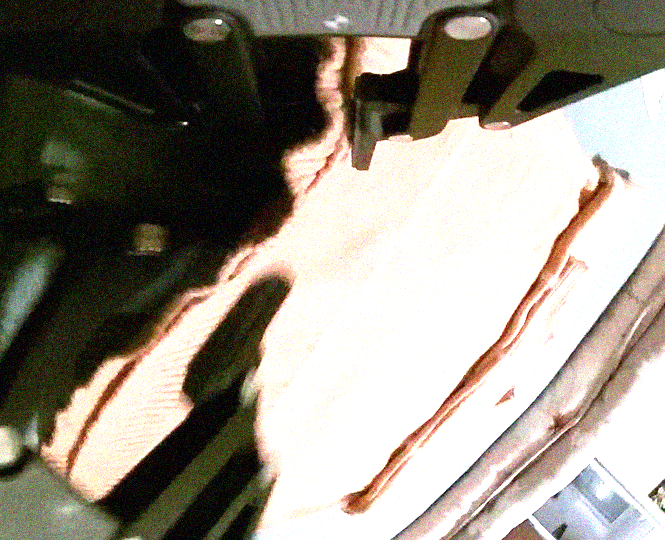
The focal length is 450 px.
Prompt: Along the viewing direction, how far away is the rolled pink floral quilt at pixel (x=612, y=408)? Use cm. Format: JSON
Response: {"estimate_cm": 76.3}

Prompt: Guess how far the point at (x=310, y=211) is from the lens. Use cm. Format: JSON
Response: {"estimate_cm": 19.6}

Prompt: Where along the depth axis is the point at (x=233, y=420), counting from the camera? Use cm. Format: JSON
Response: {"estimate_cm": 10.8}

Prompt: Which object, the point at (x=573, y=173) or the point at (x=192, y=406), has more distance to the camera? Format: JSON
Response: {"estimate": "point at (x=573, y=173)"}

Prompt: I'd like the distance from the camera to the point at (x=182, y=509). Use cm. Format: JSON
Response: {"estimate_cm": 9.0}

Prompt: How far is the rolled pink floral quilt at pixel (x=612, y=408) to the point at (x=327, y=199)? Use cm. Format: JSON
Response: {"estimate_cm": 87.7}

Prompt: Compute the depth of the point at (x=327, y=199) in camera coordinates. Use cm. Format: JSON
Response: {"estimate_cm": 19.6}

